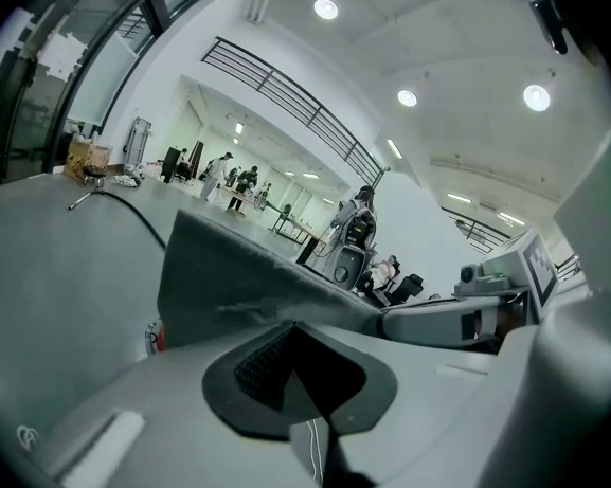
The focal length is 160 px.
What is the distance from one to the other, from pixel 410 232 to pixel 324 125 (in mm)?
3664

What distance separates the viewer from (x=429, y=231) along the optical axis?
3508 mm

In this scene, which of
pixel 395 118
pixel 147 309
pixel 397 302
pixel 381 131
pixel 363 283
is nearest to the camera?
pixel 147 309

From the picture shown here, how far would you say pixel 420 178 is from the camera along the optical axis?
6.62 meters

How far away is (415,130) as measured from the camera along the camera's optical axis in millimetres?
4458

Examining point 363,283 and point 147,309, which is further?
point 363,283

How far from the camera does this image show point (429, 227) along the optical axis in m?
3.54

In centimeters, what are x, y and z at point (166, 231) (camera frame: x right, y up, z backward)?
(-153.1, 14.5, -140.3)

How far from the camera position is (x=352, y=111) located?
402.5 cm

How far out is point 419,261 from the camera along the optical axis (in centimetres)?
344.2

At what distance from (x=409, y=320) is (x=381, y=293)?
4132 mm

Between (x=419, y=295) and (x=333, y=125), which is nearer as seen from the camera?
(x=419, y=295)

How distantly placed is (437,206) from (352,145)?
3004 mm

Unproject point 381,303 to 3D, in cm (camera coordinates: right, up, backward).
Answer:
(188.3, -144.3, -363.3)

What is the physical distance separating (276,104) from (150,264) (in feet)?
13.97

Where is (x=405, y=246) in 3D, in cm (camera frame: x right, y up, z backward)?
(253.7, -5.1, -377.1)

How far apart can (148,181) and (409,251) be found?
6070 mm

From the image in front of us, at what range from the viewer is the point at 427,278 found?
321.9 centimetres

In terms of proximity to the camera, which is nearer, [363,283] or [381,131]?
[363,283]

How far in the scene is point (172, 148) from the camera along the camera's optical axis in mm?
3277

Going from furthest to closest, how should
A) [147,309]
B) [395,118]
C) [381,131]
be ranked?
1. [381,131]
2. [395,118]
3. [147,309]

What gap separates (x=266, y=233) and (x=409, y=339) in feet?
13.20

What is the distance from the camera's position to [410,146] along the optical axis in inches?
211.40
